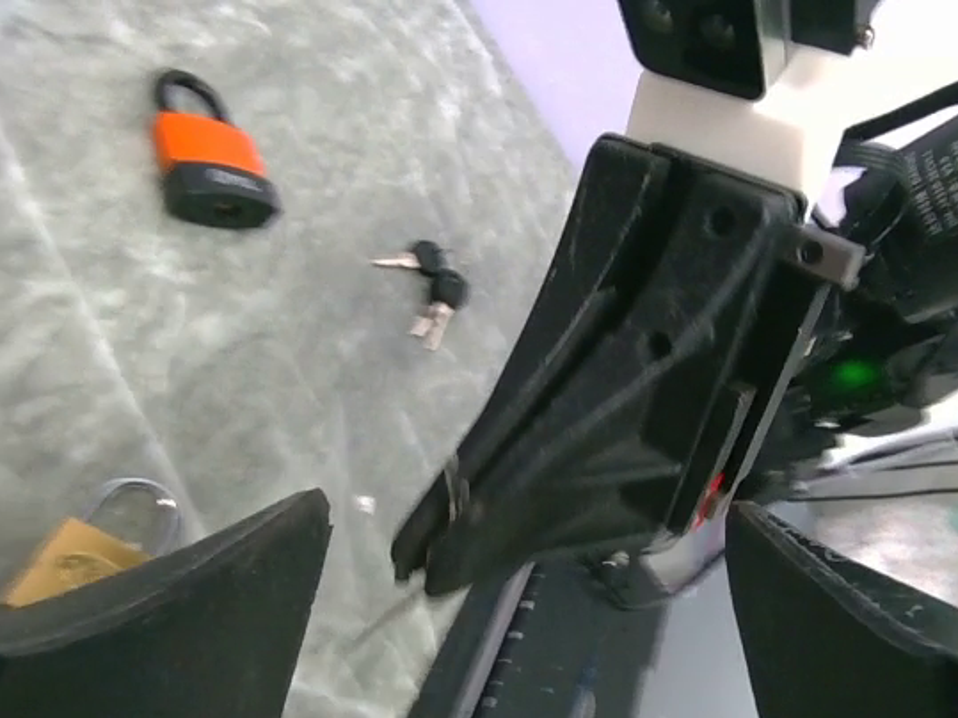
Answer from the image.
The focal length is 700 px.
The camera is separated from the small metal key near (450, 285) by sixteen inches.
